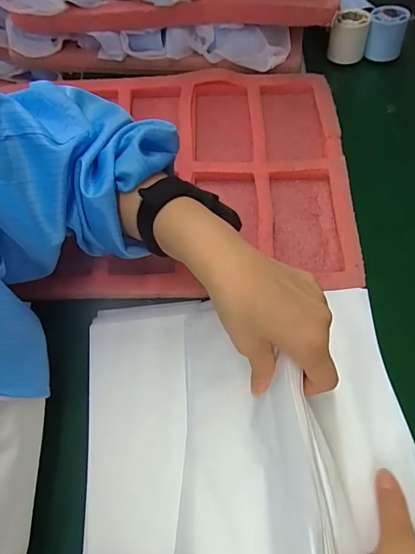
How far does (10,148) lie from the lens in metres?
0.307

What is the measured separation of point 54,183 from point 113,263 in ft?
0.486

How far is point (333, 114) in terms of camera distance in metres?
0.531

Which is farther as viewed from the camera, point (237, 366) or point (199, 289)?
point (199, 289)

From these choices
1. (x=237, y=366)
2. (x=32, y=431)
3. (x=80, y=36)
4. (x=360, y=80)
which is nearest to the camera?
(x=32, y=431)

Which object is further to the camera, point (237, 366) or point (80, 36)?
point (80, 36)

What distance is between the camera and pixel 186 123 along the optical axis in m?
0.545

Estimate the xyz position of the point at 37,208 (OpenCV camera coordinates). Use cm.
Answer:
(-13.6, -5.5, 32.5)

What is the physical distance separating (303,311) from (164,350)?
0.599 feet

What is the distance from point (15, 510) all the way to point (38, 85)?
0.330 meters

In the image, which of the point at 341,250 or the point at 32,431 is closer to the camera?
the point at 32,431

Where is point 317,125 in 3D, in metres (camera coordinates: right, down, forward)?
(0.144, -0.197, 0.528)

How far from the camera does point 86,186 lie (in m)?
0.316

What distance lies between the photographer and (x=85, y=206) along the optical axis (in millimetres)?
325

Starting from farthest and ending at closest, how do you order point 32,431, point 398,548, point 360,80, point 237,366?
point 360,80, point 237,366, point 32,431, point 398,548

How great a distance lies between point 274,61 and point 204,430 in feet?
1.637

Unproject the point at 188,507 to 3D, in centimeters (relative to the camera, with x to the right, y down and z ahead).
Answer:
(-1.6, 18.8, 33.6)

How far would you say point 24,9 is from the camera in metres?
0.509

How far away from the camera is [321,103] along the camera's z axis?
559mm

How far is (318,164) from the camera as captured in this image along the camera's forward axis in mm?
495

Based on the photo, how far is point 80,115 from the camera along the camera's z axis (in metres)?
0.333

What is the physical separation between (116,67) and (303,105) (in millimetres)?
279

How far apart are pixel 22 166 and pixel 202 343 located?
21.8 centimetres
